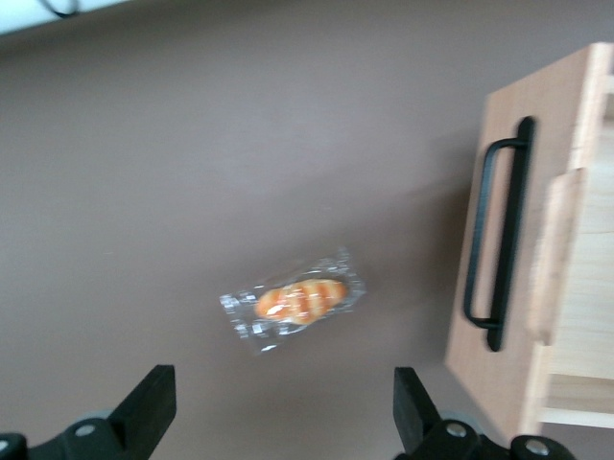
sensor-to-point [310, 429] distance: 0.59 metres
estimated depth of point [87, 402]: 0.57 metres
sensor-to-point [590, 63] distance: 0.26 metres
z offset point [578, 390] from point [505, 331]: 0.06 metres
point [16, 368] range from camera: 0.56 metres
